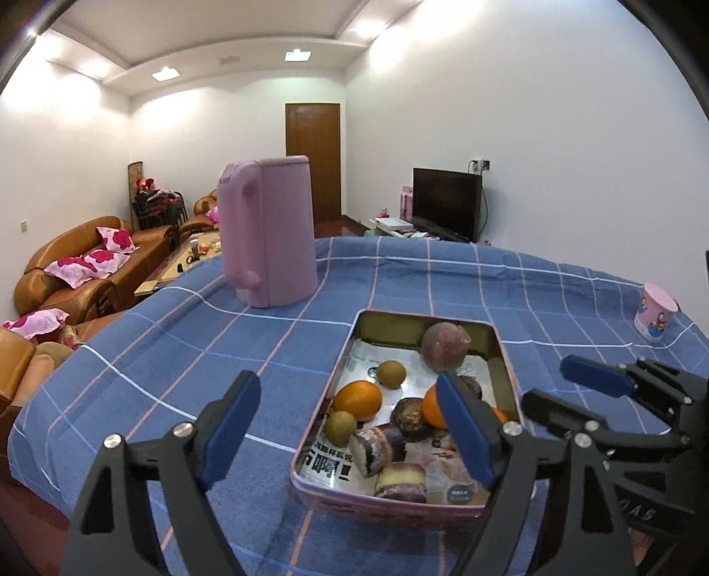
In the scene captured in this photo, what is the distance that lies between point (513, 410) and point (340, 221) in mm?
4554

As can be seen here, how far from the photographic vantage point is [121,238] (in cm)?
205.4

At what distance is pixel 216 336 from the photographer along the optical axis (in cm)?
31.9

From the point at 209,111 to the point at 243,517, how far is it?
4662mm

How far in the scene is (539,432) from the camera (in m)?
0.180

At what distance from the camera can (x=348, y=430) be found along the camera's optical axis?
18.1 centimetres

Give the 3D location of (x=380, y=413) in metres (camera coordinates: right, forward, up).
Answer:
(0.030, 0.222, -0.097)

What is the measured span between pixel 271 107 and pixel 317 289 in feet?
14.095

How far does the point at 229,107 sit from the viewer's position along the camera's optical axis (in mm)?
3068

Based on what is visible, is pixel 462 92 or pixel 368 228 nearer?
pixel 462 92

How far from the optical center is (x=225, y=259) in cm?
30.2

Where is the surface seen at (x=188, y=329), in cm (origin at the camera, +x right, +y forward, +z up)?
(-21.2, 31.9, -3.6)

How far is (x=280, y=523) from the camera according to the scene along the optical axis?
0.428 feet

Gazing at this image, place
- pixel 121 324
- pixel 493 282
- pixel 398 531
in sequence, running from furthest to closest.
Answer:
pixel 493 282, pixel 121 324, pixel 398 531

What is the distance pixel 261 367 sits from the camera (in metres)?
0.268

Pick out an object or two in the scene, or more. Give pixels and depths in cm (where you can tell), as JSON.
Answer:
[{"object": "pink paper cup", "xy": [655, 312]}, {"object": "blue checked tablecloth", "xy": [177, 354], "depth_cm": 27.7}, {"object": "pink kettle", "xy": [270, 230], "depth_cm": 34.6}]

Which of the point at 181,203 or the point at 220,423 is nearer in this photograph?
the point at 220,423

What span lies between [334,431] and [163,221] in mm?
3952
